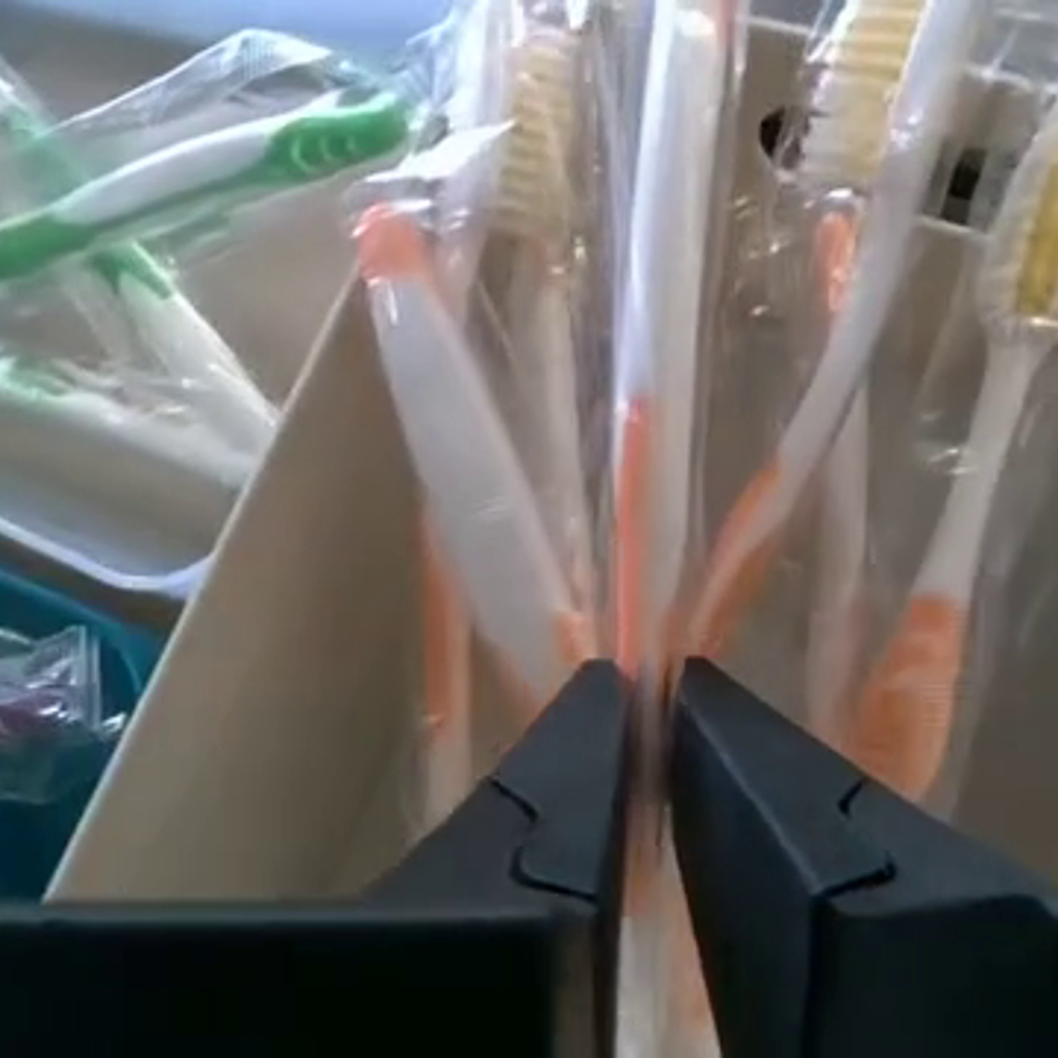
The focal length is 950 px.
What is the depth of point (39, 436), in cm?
17.8
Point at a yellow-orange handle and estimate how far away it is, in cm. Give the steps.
Position in the image: (894, 739)
Edges: (872, 676), (954, 708)
Size in the image = √((954 - 872)² + (708 - 676)²) = 88 px
Actual size ≈ 1.1 cm
Distance = focal length × actual size / size in the image = 950 × 1.1 / 88 = 11.9 cm
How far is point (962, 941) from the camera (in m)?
0.044
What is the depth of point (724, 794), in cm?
7.9
